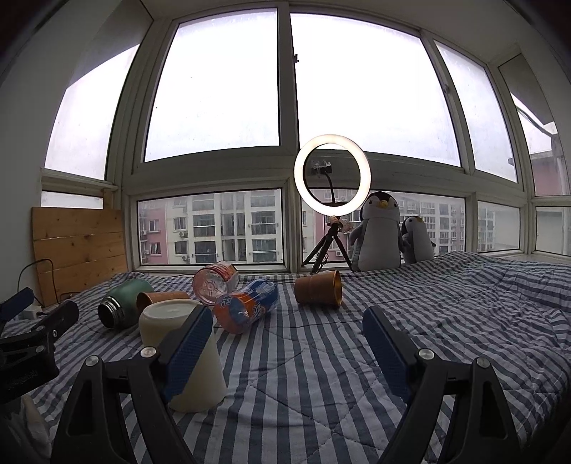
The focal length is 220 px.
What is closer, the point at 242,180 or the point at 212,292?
the point at 212,292

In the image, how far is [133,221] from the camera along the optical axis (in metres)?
0.783

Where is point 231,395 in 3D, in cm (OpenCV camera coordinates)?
(-5.4, 14.7, 17.8)

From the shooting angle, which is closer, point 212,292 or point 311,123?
point 212,292

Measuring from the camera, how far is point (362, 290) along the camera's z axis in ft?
1.658

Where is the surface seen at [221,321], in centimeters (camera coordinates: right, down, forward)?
(-10.2, 11.8, 32.5)

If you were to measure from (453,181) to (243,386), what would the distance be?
3.538 ft

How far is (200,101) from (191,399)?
3.247 ft

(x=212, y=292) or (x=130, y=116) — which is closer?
(x=212, y=292)

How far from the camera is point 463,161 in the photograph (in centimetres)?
79.8

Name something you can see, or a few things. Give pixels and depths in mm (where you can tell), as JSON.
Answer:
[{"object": "ring light", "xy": [332, 180]}, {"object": "orange-blue bottle", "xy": [246, 307], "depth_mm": 312}]

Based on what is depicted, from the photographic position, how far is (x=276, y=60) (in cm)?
71.7

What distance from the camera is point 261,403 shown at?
170 millimetres

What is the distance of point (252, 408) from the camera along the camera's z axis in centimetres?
16.0

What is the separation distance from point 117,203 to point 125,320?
2.268ft

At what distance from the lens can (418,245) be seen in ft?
2.351

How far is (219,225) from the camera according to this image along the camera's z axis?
81.5 cm

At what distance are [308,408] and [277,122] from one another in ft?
2.838
